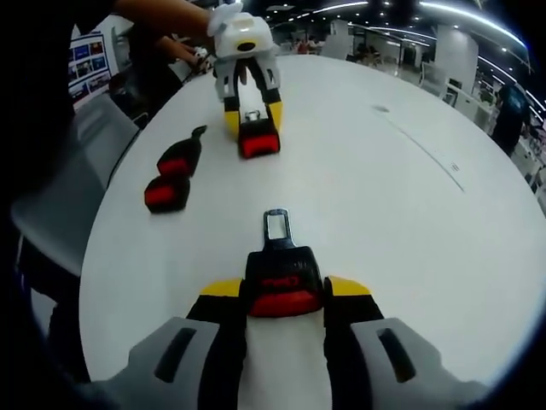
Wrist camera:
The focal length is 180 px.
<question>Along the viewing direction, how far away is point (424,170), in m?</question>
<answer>0.189 m</answer>
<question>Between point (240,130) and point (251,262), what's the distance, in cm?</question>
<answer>17.5 cm</answer>
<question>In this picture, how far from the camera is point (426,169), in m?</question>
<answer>0.190 m</answer>
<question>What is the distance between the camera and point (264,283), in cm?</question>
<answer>10.2 cm</answer>
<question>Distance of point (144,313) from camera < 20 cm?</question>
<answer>yes</answer>
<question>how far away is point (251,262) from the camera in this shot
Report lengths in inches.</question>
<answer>4.6 in</answer>
